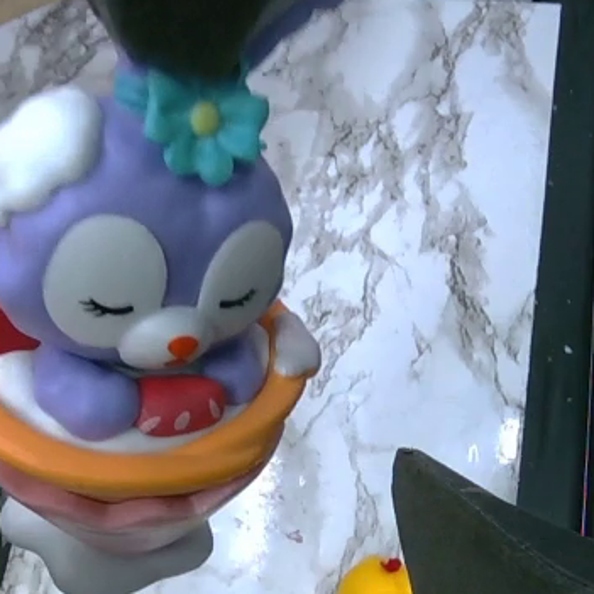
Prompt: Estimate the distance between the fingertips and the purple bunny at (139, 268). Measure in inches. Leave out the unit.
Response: 3.4

